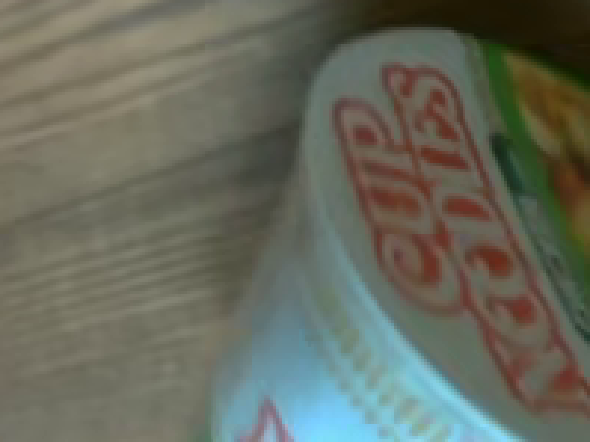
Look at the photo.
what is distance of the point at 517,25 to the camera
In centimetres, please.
19.0 cm

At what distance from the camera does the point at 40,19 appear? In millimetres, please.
217 mm

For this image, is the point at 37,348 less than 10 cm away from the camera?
no

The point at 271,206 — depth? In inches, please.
8.9 in

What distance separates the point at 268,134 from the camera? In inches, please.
8.5 in

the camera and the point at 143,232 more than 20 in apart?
no

